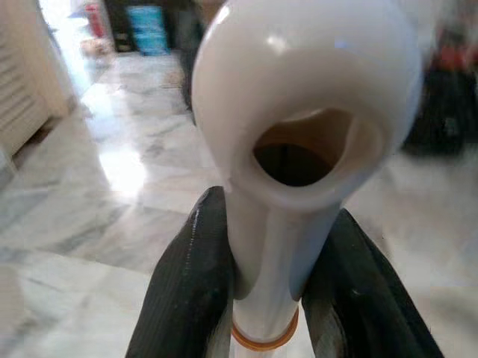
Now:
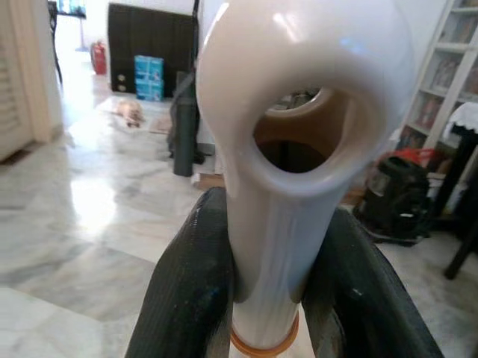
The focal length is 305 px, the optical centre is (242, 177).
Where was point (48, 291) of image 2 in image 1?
[98, 254]
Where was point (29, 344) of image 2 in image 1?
[94, 301]
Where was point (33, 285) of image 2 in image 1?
[84, 250]
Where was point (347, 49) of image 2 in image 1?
moved
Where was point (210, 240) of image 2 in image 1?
on the gripper
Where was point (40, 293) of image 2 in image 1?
[92, 256]
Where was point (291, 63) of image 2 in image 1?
moved
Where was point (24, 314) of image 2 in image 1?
[83, 276]
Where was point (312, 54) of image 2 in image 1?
moved
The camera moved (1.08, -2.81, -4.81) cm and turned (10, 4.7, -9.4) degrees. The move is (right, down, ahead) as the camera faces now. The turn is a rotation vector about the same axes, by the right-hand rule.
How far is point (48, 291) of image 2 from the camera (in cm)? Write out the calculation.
Same point in image 1: (98, 254)
Lens distortion: small
Without the rotation = (98, 254) rotated by (-10, -4.7, 9.4) degrees = (40, 289)
Parallax in x = 40 - 48 = -8 px, too small to triangulate
Depth by eye ~ 98.3 cm
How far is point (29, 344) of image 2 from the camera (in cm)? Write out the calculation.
Same point in image 1: (94, 301)
Lens distortion: small
Without the rotation = (94, 301) rotated by (-10, -4.7, 9.4) degrees = (21, 344)
Parallax in x = 21 - 29 = -8 px, too small to triangulate
Depth by eye ~ 84.8 cm
